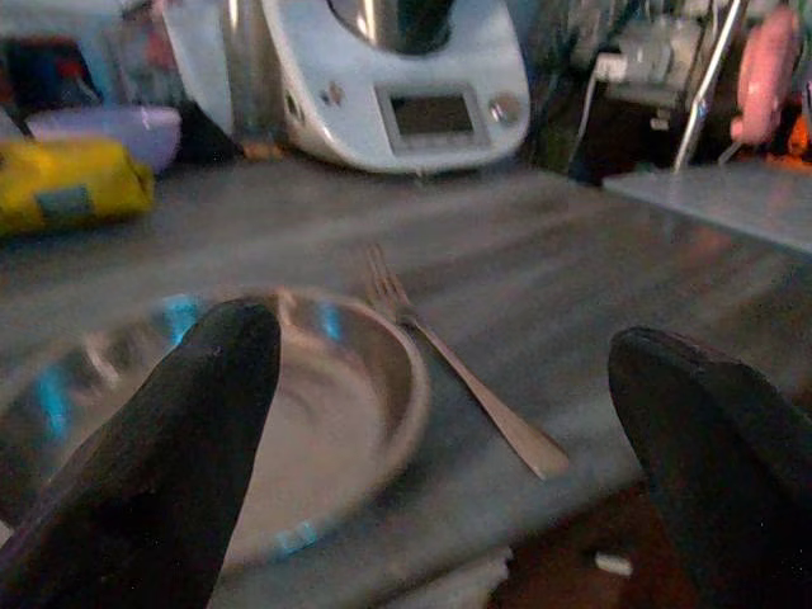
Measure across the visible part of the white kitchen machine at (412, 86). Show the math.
True span ~ 28.8 cm
Edge pixels: (282, 86), (527, 86)
Span in pixels = 527 - 282 = 245 px
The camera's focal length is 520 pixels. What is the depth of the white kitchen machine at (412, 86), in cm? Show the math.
Depth = focal length * true span / span in pixels = 520 * 28.8 / 245 = 61.1 cm
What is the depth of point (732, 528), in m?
0.07
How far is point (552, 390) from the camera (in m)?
0.26
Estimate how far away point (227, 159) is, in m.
0.63
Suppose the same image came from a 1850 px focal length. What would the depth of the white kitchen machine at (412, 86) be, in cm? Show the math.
Depth = focal length * true span / span in pixels = 1850 * 28.8 / 245 = 217.5 cm
